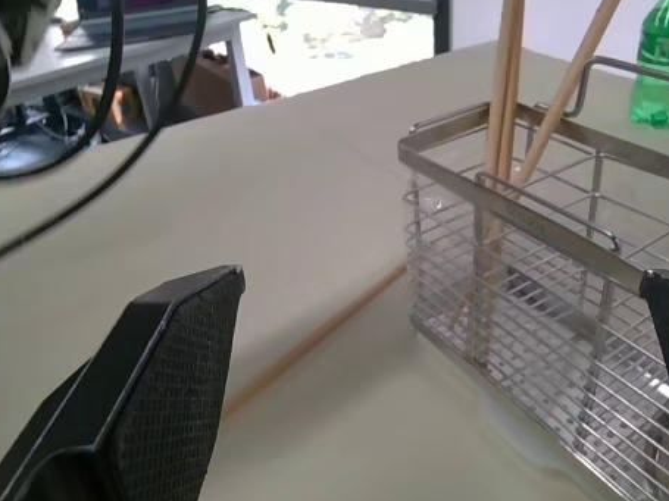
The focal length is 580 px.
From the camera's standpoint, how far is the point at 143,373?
6.6cm

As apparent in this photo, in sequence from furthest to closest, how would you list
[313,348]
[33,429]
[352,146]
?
[352,146] > [313,348] > [33,429]

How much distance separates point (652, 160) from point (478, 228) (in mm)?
80

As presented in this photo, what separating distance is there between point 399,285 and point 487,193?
182 mm

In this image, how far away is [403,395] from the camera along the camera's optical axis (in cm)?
33.6

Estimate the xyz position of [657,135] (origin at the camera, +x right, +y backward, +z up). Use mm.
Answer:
(356, -619, 126)

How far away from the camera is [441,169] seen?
267mm

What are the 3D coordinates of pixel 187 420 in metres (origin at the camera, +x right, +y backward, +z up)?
(-0.019, -0.076, -0.022)

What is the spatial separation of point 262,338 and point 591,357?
0.699ft

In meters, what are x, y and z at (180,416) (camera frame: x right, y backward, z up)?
(-0.019, -0.074, -0.021)

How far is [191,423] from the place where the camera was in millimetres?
77

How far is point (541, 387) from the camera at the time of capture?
309 mm

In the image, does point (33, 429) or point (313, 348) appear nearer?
point (33, 429)

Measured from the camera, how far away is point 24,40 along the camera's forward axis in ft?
0.79

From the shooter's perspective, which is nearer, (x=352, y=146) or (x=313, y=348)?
(x=313, y=348)

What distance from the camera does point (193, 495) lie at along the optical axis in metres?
0.08

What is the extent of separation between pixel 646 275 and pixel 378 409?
24.6cm

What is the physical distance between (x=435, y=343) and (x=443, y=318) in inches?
0.65

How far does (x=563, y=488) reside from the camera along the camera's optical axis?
10.79 inches

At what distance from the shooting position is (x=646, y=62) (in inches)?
23.49

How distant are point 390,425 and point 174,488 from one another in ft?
0.86

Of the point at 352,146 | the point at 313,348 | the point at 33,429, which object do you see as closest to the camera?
the point at 33,429
